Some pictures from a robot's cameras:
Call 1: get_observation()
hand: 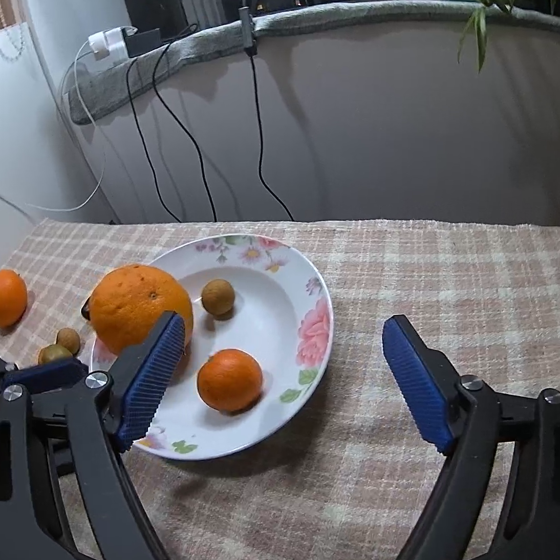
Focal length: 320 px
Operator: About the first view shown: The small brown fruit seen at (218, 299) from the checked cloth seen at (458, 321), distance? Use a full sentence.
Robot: Measured point to point, the small brown fruit seen at (218, 299) and the checked cloth seen at (458, 321) are 173 mm apart.
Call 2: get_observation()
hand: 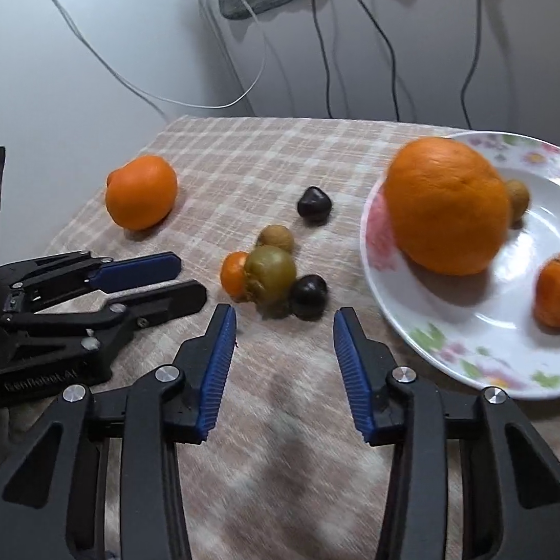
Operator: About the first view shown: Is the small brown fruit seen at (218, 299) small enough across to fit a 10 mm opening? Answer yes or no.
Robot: No
